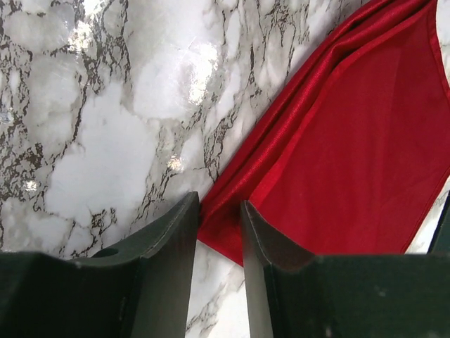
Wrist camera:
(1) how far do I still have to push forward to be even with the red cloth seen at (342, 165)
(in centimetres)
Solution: 5.2 cm from the fingertips.
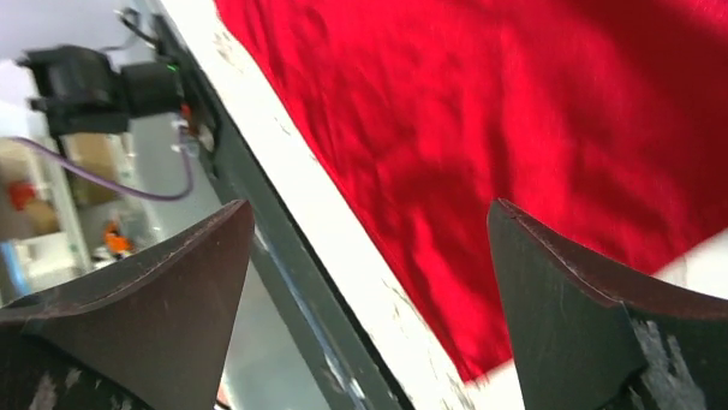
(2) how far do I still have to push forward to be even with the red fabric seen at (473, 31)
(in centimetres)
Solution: 8.8 cm from the fingertips.
